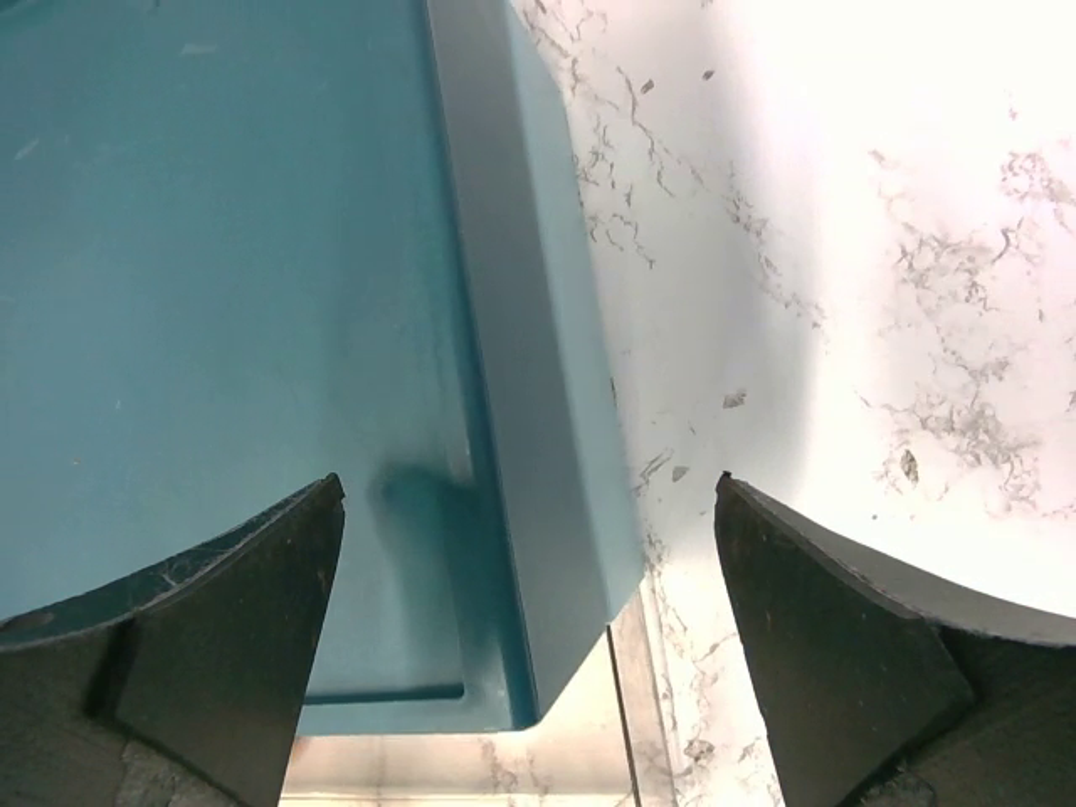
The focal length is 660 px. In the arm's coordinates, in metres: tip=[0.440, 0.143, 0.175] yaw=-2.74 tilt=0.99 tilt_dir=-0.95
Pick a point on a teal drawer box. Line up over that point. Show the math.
Teal drawer box: pixel (293, 239)
Spot straight below the gripper: (542, 494)
Gap right in the image ≈ -0.060 m
Gap up in the image ≈ 0.064 m
Image right, in the arm's axes = (cos(yaw), sin(yaw)) = (cos(-2.74), sin(-2.74)) = (-0.920, -0.391)
Image up, in the arm's axes = (-sin(yaw), cos(yaw)) = (0.391, -0.920)
Move = gap right × image right + gap up × image up = -0.060 × (-0.920, -0.391) + 0.064 × (0.391, -0.920) = (0.080, -0.035) m
Goal = tip + move = (0.440, 0.143) + (0.080, -0.035) = (0.520, 0.108) m
Length of the move = √(0.080² + (-0.035)²) = 0.087 m
Lined up to begin with (within 0.02 m)? 0.087 ≥ 0.02, so no
